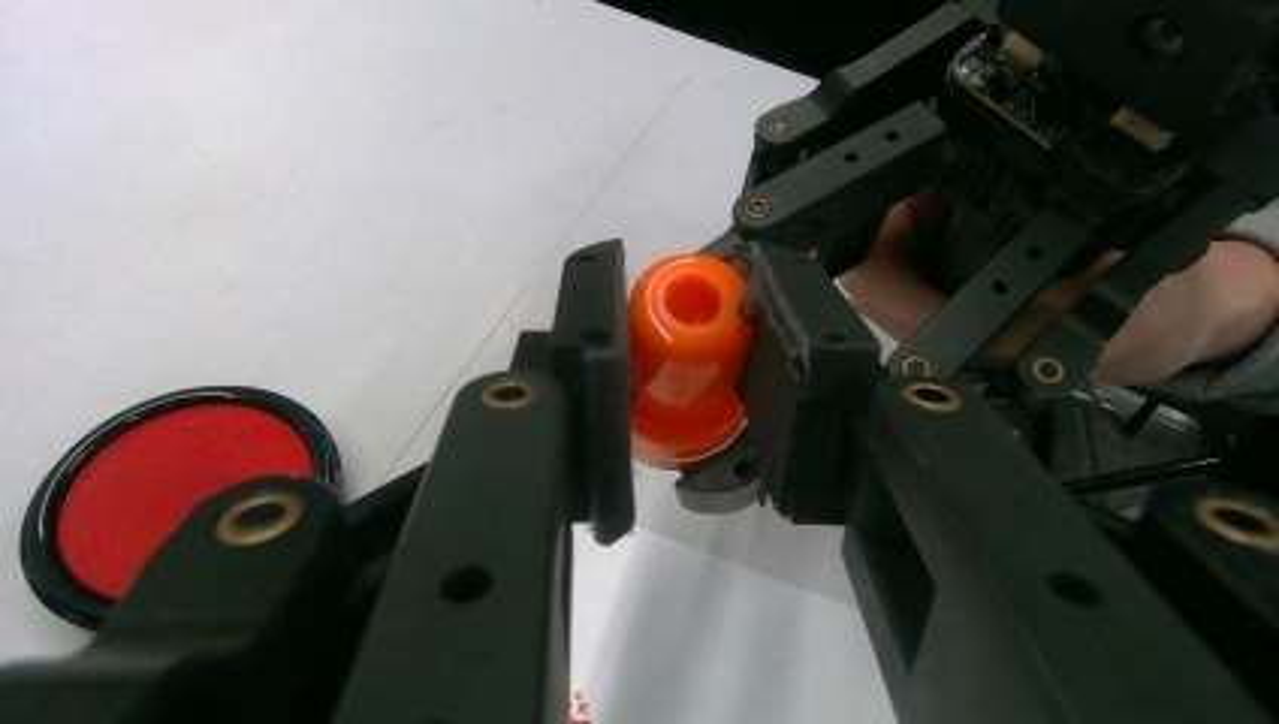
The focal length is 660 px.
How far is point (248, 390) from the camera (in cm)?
18.5
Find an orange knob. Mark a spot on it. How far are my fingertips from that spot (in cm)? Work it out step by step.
Where the fingertips would meet: pixel (668, 333), depth ≈ 10.8 cm
Orange knob: pixel (689, 333), depth ≈ 10.2 cm
Forward = object depth − fingertip depth = 10.2 − 10.8 = -0.6 cm
Right of the fingertips ≈ 0.3 cm
Down from the fingertips ≈ 0.0 cm
Total distance = √(forward² + right² + down²) = √((-0.6)² + 0.3² + 0.0²) = 0.7 cm
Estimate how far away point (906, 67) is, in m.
0.142
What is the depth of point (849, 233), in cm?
16.0
